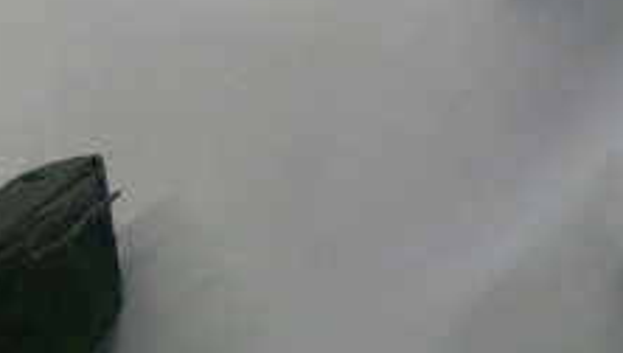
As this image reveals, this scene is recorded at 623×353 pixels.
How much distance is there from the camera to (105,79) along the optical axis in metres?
0.12

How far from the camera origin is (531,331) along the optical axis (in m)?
0.09

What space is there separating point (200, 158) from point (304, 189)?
1.9 centimetres

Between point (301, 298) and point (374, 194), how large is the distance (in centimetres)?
2.2

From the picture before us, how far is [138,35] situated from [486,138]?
0.07 m

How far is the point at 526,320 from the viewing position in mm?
94

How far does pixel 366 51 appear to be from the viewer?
0.12 meters

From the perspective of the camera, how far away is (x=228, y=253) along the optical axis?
0.332 feet

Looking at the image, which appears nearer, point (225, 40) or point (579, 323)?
point (579, 323)

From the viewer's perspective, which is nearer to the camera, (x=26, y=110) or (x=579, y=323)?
(x=579, y=323)

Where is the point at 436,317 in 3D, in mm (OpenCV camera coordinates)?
(20, 22, 95)

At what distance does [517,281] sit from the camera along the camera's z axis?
0.10 m

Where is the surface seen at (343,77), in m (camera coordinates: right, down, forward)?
(0.006, -0.019, 0.117)

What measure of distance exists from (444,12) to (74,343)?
0.298ft

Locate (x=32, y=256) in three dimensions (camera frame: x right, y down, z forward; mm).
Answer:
(-31, 9, 70)

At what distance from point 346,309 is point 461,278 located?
1.9cm

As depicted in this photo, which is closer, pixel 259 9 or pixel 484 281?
pixel 484 281

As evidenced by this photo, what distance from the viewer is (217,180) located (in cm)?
10.8

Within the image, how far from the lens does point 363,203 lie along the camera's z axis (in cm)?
10.5

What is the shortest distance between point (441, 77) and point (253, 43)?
0.04 m

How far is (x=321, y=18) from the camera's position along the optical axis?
12.4 cm
